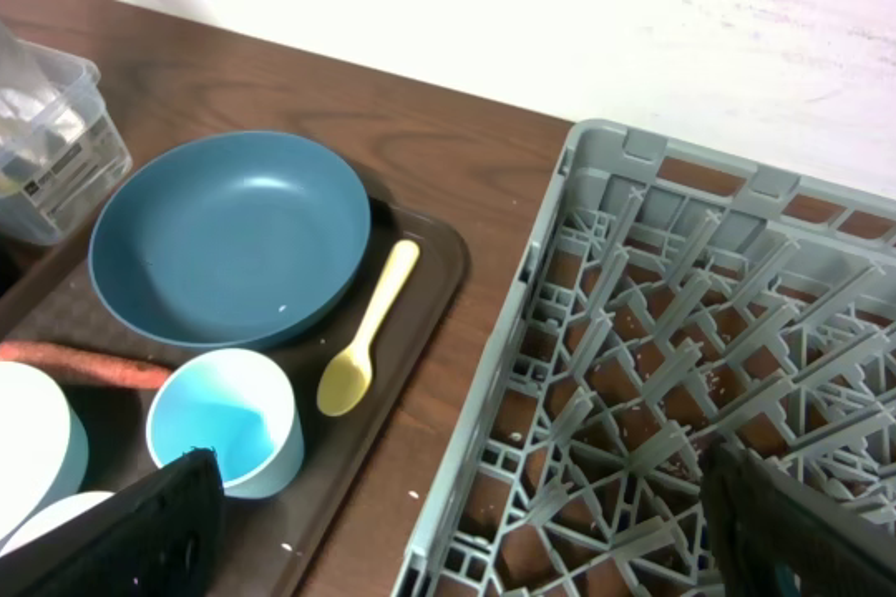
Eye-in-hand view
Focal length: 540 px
Compared with the jaws, the carrot stick located at column 118, row 372 is off to the left.
Compared with the jaws, the brown serving tray located at column 52, row 312 is off to the left.
To be level with the carrot stick located at column 118, row 372, the gripper must still advance 0.234 m.
